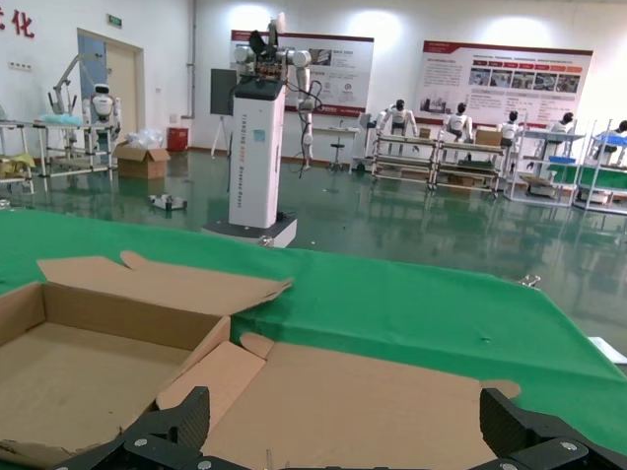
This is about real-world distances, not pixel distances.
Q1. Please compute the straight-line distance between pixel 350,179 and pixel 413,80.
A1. It comes to 193.9 cm.

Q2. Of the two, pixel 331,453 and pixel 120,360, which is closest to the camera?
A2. Pixel 331,453, it seems.

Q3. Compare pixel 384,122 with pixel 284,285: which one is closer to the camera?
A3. Pixel 284,285, by the look of it.

